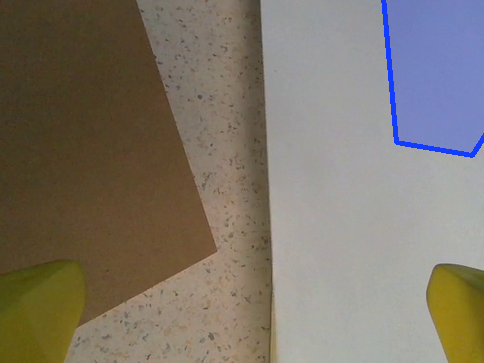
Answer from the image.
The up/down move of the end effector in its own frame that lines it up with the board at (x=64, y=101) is 0.7 in up.
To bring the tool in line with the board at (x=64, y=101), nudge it left.
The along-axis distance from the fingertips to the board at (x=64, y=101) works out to 3.7 in.
